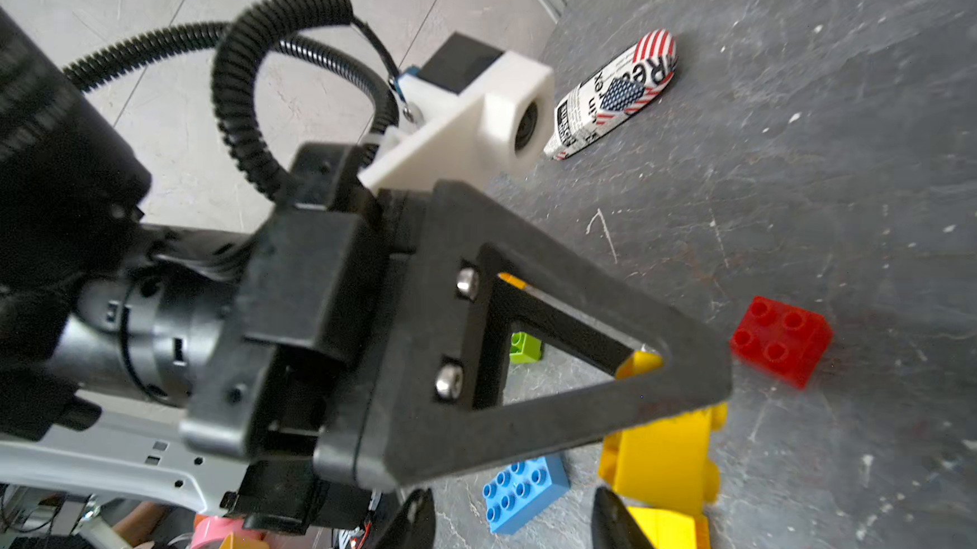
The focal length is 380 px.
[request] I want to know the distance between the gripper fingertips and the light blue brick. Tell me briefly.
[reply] 172 millimeters away.
